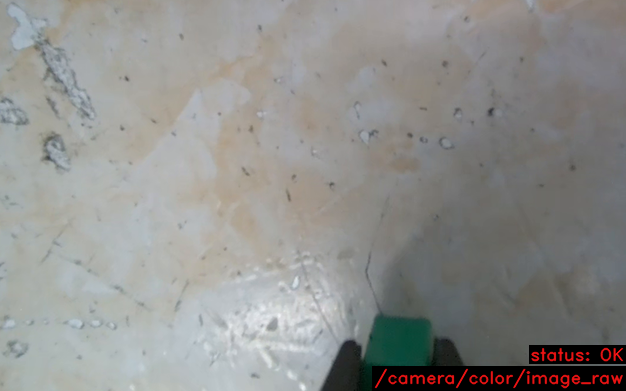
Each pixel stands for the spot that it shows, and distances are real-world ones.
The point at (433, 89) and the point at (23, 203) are 4.9 inches apart.
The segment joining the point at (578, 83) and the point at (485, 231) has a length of 1.6 inches.
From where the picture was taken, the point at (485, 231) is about 3.8 inches away.
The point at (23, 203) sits 5.4 inches from the camera.
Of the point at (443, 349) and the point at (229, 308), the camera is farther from the point at (229, 308).
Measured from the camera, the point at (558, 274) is 3.7 inches away.
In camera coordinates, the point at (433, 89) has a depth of 3.7 inches.
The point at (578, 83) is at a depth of 3.2 inches.
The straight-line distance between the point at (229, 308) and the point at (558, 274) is 3.5 inches.
